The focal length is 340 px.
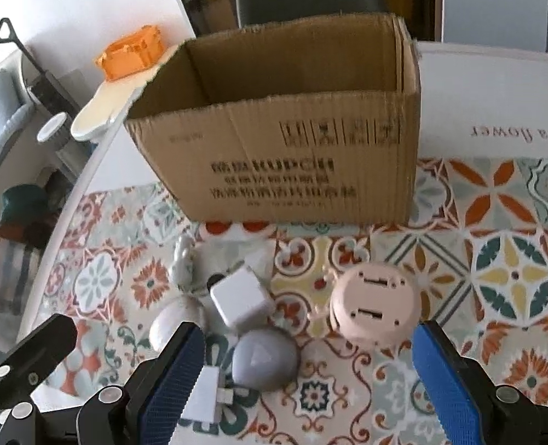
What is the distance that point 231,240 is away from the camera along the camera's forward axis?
34.7 cm

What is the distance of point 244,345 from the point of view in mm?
252

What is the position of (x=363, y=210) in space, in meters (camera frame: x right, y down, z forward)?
(0.079, -0.011, 0.290)

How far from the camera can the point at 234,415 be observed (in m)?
0.245

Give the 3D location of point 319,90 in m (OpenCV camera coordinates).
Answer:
(0.047, -0.146, 0.349)

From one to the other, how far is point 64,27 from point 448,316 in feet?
6.627

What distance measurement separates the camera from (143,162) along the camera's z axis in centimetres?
47.5

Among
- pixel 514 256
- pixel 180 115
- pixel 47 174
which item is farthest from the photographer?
pixel 47 174

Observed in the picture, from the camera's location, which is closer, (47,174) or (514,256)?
(514,256)

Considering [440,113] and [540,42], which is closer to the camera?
[440,113]

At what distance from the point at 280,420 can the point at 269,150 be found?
20.9 centimetres

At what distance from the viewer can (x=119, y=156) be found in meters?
0.507

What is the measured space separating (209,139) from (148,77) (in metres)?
1.251

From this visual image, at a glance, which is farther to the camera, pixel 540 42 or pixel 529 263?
pixel 540 42

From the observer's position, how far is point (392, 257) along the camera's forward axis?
28.9cm

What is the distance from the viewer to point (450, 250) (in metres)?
0.276

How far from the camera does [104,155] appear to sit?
0.527 meters

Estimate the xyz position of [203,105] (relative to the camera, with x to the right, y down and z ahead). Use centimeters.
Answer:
(-8.5, -13.8, 37.7)

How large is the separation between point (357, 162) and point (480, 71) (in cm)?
36.6

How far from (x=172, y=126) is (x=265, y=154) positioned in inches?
2.91

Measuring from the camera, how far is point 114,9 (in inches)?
49.84

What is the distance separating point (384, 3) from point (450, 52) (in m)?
0.355

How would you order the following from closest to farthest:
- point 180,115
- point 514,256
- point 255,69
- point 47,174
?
1. point 180,115
2. point 514,256
3. point 255,69
4. point 47,174
